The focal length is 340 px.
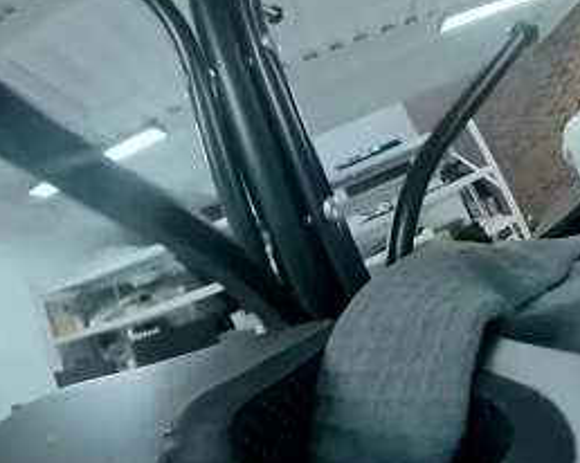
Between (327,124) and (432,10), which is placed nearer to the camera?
(432,10)

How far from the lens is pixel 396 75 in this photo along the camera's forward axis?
2918mm

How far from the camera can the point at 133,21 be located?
1.579m

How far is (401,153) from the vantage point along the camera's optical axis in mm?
2385

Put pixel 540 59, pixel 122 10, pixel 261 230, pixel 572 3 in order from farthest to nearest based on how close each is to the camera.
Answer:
pixel 540 59 > pixel 572 3 > pixel 122 10 > pixel 261 230

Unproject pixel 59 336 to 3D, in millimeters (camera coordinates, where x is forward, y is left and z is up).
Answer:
(2767, 1956, -969)

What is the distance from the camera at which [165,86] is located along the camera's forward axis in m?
2.310

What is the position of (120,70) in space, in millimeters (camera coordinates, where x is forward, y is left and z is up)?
(1962, 1141, 976)

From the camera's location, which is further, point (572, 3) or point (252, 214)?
point (572, 3)

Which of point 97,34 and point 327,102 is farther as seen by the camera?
point 327,102

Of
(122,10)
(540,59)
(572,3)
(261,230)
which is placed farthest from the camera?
(540,59)

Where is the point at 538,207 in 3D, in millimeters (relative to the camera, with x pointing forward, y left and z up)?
(4397, -3748, 177)

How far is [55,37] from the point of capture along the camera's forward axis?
4.853 ft

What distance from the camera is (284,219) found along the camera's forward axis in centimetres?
14.9

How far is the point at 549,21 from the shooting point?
8.005 feet

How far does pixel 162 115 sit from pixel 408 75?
2335 mm

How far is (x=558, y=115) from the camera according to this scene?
307.6cm

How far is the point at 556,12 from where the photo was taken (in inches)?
89.61

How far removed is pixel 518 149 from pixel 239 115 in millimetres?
5411

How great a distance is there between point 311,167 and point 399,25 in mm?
2991

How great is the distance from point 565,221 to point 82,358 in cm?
365.3

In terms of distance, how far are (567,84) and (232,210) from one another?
4.212 m

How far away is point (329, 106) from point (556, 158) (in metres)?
3.090
